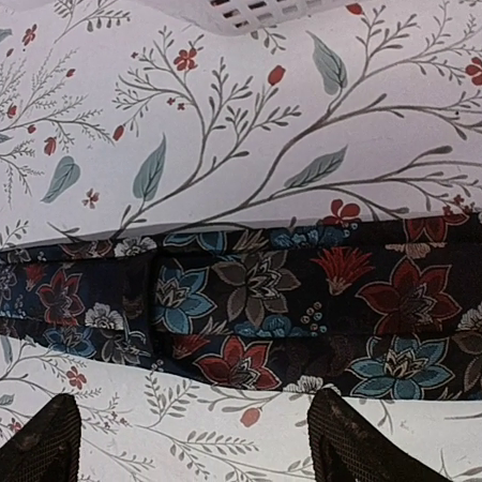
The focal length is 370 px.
Would you say the white basket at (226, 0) is left or right of the gripper?
right
What vertical correction in the tool frame aligns the tool tip with the white basket?
up 11.0 cm
what's the forward distance to the white basket from the fingertips along the tool axis
7.2 cm
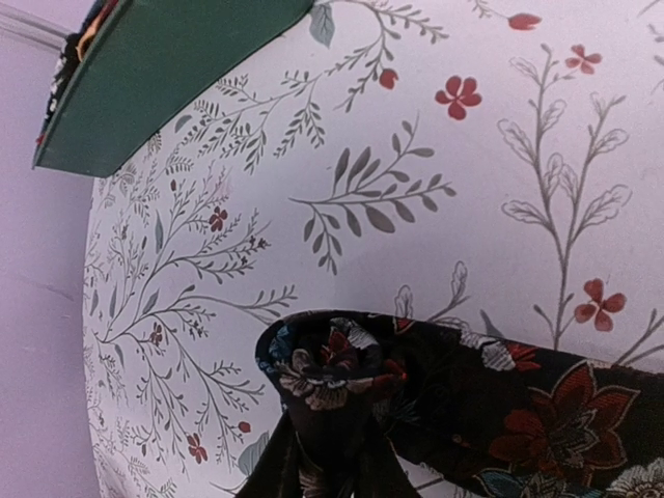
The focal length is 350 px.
Would you say the green compartment tray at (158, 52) is left or right of the gripper?
left
What vertical correction in the tool frame aligns the tool tip with the green compartment tray?
up 11.4 cm
what's the forward distance to the green compartment tray from the fingertips along the tool axis
13.0 cm
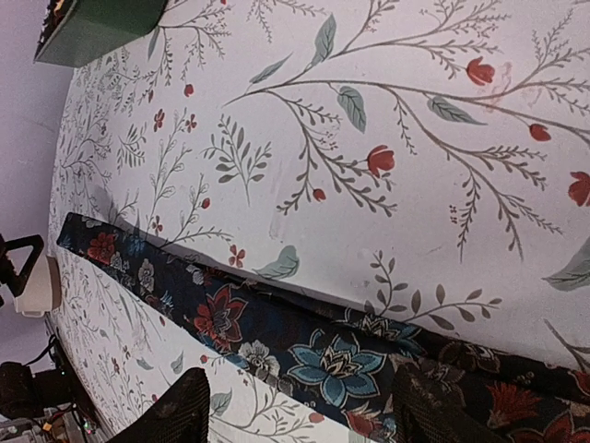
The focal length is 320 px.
Would you say the green compartment tray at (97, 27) is left or right of the gripper?
left
What vertical correction in the tool frame aligns the tool tip with the green compartment tray?
up 15.5 cm
what's the forward distance to the green compartment tray from the fingertips along the tool axis
19.7 cm
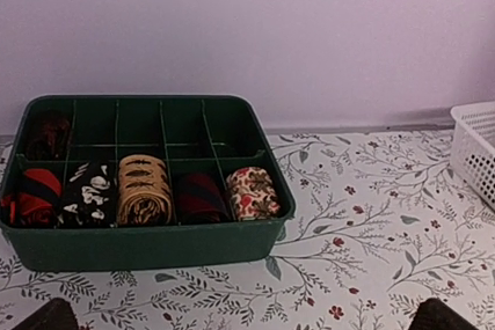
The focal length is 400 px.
Would you say the small roll at (145, 200) is left or right of the gripper?
left
what's the forward distance to the small roll at (145, 200) from the fingertips along the tool axis
26.1 cm
